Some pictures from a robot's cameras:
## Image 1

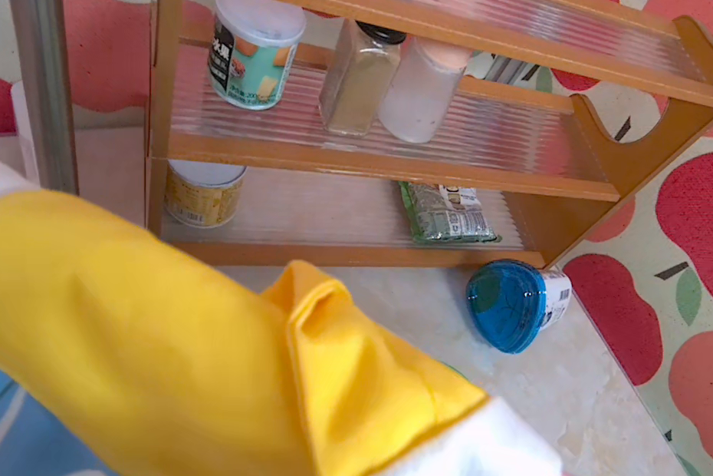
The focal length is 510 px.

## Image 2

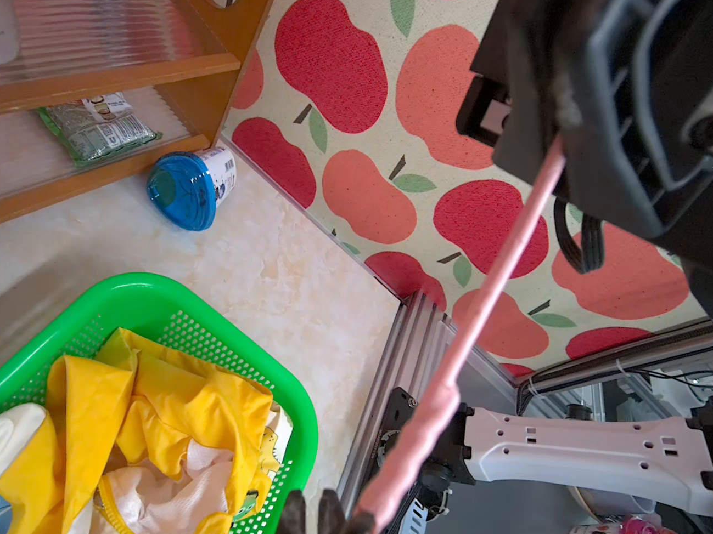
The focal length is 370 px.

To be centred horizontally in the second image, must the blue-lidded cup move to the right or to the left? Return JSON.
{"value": "right"}
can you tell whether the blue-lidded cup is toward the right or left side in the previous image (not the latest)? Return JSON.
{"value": "right"}
